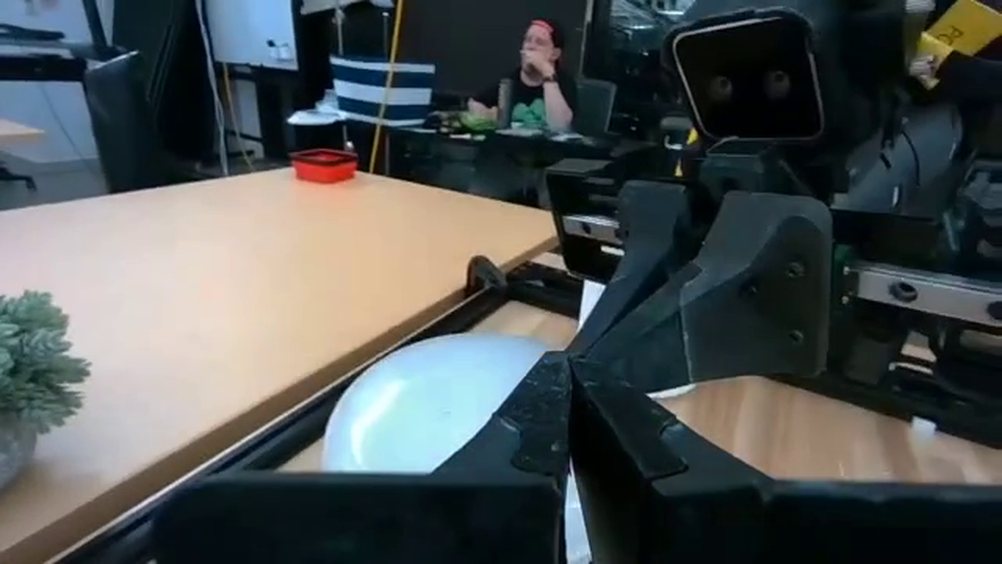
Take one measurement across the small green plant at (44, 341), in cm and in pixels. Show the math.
Physical span ≈ 8.1 cm
Edges: (44, 293), (44, 431)
Span in the image = 431 − 293 = 138 px
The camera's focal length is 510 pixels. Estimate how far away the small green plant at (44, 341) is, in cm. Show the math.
Distance from the camera = focal length × physical span ÷ span in the image = 510 × 8.1 ÷ 138 = 29.9 cm
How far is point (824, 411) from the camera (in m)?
0.45
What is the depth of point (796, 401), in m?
0.46
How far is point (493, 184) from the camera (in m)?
2.27
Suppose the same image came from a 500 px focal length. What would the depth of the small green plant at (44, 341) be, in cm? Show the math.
Distance from the camera = focal length × physical span ÷ span in the image = 500 × 8.1 ÷ 138 = 29.3 cm
